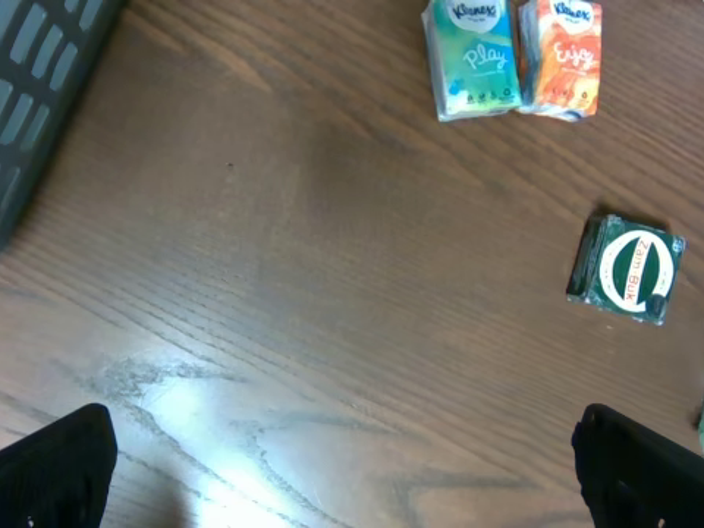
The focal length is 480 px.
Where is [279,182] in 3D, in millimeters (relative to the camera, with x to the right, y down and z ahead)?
(-49, -54, 318)

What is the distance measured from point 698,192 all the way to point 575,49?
15.4 centimetres

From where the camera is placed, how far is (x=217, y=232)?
12.35 inches

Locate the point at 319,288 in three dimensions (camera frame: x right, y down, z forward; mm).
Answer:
(-23, 16, 324)

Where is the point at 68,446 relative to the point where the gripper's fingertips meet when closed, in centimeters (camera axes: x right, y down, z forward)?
(-4.5, -0.3, -1.6)

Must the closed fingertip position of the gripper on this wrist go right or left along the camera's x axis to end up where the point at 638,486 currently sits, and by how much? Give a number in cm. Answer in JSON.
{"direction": "right", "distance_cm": 5.0}

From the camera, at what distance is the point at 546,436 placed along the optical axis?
0.35 meters

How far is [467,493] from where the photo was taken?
1.125ft

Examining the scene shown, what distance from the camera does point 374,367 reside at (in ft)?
1.08

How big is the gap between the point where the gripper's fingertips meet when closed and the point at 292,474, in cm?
25.8

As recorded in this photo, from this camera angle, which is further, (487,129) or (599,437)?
(487,129)

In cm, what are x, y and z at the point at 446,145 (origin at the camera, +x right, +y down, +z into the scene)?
(6.6, -8.2, 33.3)

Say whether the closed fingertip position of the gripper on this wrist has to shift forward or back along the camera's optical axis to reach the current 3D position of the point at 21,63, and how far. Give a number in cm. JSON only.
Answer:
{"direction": "forward", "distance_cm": 11.5}

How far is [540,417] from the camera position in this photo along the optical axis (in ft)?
1.14

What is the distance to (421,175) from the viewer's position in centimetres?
33.1

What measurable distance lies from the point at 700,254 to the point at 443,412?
22.9cm

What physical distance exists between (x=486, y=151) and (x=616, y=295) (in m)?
0.13

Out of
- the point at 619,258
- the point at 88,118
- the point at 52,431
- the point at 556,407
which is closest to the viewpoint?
the point at 52,431

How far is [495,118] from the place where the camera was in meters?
0.34

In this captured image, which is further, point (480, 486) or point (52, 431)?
point (480, 486)

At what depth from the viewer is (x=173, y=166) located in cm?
30.8

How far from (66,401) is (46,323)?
52 mm

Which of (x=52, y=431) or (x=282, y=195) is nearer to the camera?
(x=52, y=431)

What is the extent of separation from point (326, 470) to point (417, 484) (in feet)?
0.22

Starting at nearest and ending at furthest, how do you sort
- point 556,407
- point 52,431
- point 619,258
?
point 52,431 < point 619,258 < point 556,407

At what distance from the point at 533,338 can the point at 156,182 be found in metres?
0.28

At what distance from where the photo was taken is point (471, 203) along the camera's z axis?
0.34 meters
